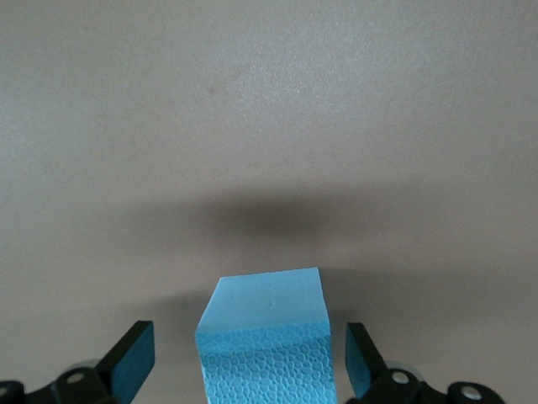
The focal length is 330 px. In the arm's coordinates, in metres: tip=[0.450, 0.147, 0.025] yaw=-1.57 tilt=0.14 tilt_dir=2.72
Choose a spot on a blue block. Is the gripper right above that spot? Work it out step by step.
Blue block: at (267, 341)
Going straight down, the gripper lands at: (251, 328)
Gap right in the picture ≈ 0.011 m
Gap up in the picture ≈ 0.016 m, ignoring height (the point only appears below the landing spot because of the viewpoint)
Picture right, in the arm's axes = (cos(yaw), sin(yaw)) = (cos(-1.57), sin(-1.57)) = (0.001, -1.000)
Picture up, in the arm's axes = (-sin(yaw), cos(yaw)) = (1.000, 0.001)
Move = gap right × picture right + gap up × picture up = 0.011 × (0.001, -1.000) + 0.016 × (1.000, 0.001) = (0.016, -0.011) m
Goal = tip + move = (0.450, 0.147) + (0.016, -0.011) = (0.466, 0.136) m
Length of the move = √(0.016² + (-0.011)²) = 0.019 m
Lined up (within 0.02 m)? 0.019 < 0.02, so yes
